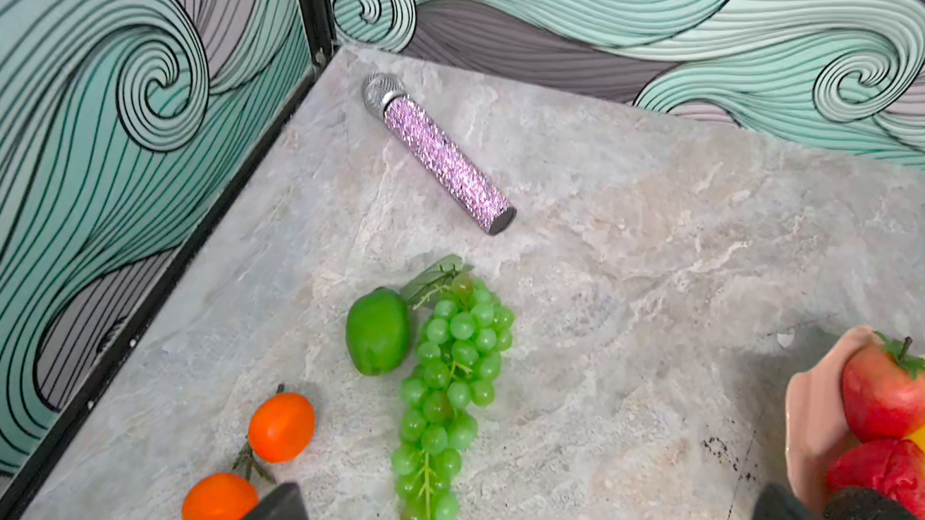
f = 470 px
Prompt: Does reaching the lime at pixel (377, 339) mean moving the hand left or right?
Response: left

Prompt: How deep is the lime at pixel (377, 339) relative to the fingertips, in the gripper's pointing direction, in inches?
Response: about 8.8 in

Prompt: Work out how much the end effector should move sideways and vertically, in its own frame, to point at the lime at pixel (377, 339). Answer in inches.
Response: left by 4.3 in; down by 5.5 in

